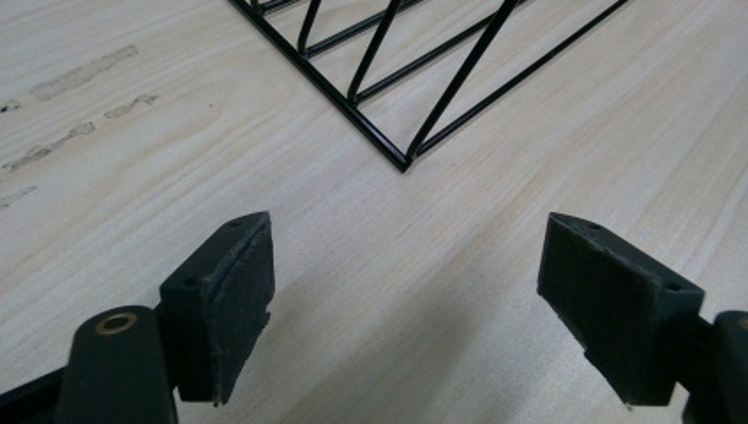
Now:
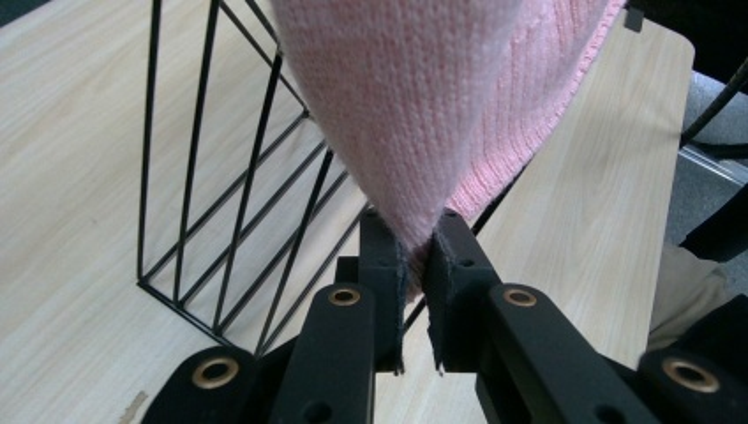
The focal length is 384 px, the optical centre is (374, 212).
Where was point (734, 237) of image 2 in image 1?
out of view
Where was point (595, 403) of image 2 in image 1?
on the gripper
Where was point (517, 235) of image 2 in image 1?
[728, 48]
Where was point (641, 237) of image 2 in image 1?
out of view
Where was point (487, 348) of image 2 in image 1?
on the gripper
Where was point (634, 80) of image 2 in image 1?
out of view
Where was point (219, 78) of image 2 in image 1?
out of view
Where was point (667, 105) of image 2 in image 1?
out of view
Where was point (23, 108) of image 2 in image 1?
out of view
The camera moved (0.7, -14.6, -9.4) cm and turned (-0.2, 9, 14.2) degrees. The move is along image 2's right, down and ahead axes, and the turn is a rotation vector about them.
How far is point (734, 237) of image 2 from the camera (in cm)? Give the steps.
In image 1: out of view, so can't triangulate
Estimated depth ≈ 52.9 cm
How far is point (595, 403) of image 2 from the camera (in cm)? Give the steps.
In image 1: it moves with the camera, so can't triangulate
Estimated depth ≈ 4.7 cm
